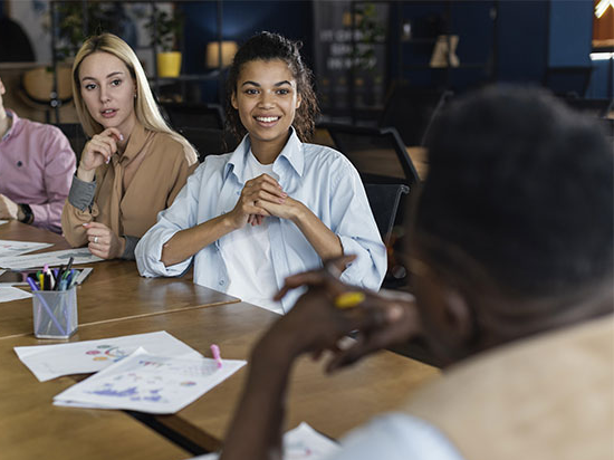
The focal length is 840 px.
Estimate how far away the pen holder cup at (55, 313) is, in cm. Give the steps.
Opposite edges: (55, 290), (55, 339)
Actual size ~ 9.4 cm
Size in the image = 339 - 290 = 49 px
Distance = focal length * actual size / size in the image = 840 * 9.4 / 49 = 161.1 cm
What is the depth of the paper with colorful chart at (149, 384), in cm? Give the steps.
Opposite edges: (54, 404), (245, 362)
Actual size ~ 31.3 cm
Size in the image = sqrt((245 - 54)**2 + (404 - 362)**2) = 196 px
Distance = focal length * actual size / size in the image = 840 * 31.3 / 196 = 134.1 cm
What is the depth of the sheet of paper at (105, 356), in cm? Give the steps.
Opposite edges: (23, 364), (190, 347)
Actual size ~ 30.1 cm
Size in the image = sqrt((190 - 23)**2 + (364 - 347)**2) = 168 px
Distance = focal length * actual size / size in the image = 840 * 30.1 / 168 = 150.5 cm
